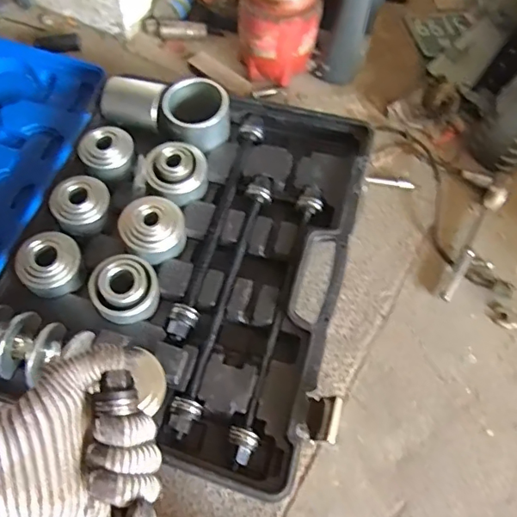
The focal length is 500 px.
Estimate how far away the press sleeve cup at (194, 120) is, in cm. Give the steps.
Endpoints: (203, 78), (203, 153)
True span ≈ 10.5 cm
Apparent span = 153 - 78 = 75 px
Depth = focal length * true span / apparent span = 500 * 10.5 / 75 = 70.0 cm
